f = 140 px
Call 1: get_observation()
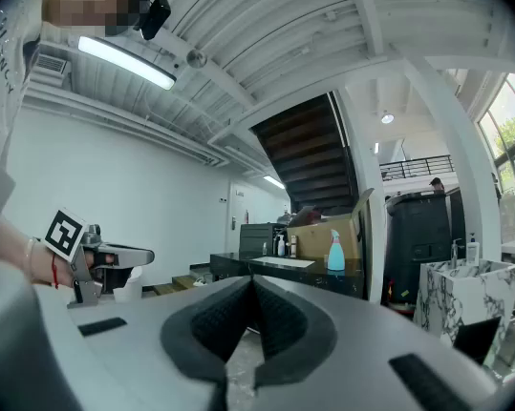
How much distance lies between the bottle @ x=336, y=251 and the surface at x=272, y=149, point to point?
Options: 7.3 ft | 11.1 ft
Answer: 7.3 ft
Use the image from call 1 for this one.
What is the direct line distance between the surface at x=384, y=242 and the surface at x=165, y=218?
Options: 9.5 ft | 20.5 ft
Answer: 9.5 ft
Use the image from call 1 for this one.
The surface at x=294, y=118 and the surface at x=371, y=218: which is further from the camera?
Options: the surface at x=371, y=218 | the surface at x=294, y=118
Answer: the surface at x=294, y=118
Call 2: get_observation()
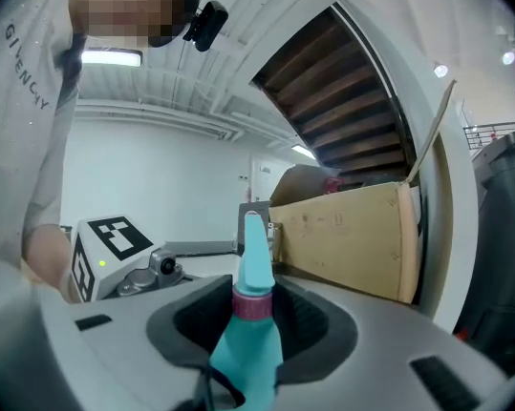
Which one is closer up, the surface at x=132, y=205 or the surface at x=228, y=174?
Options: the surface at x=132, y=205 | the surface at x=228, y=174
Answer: the surface at x=132, y=205
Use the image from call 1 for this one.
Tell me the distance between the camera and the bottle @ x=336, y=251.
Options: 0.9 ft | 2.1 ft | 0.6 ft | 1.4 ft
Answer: 2.1 ft
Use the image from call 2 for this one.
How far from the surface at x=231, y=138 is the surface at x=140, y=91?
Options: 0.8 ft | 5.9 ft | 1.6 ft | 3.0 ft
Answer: 5.9 ft
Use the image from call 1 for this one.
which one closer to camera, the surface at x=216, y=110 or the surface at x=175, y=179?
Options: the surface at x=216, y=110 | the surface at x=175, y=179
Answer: the surface at x=216, y=110
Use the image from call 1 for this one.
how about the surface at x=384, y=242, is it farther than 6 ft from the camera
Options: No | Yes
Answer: No
